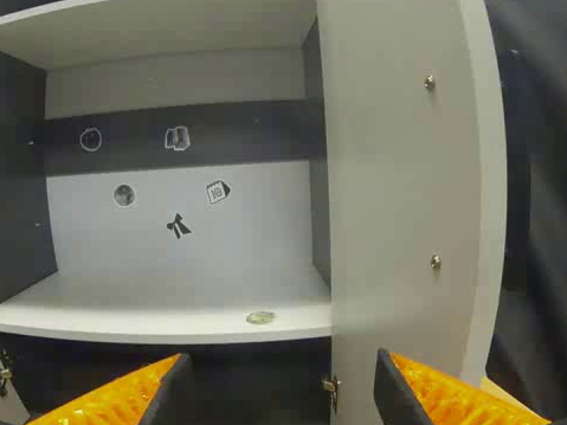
Q: If I'm looking through this camera, how far away is the spot at (x=540, y=192)?
A) 50 in
B) 32 in
A: B) 32 in
Q: From the spot at (x=214, y=140), how far is the spot at (x=478, y=424)?
A) 16 in
B) 25 in
A: B) 25 in
Q: How far from the camera would you say the spot at (x=96, y=290) is?
A) 34 in
B) 21 in
C) 54 in
D) 13 in
A: B) 21 in
Q: Would you say the spot at (x=478, y=424) or the spot at (x=181, y=18) is farther from the camera?
A) the spot at (x=478, y=424)
B) the spot at (x=181, y=18)
A: B) the spot at (x=181, y=18)
Q: Depth estimate for the spot at (x=140, y=121), please.
A) 15 in
B) 25 in
A: B) 25 in
Q: Along the viewing direction, how far away is the spot at (x=421, y=89)?
A) 6 in
B) 9 in
A: A) 6 in
Q: How far away from the viewer does the spot at (x=214, y=140) sit?
A) 37 in
B) 26 in
A: B) 26 in
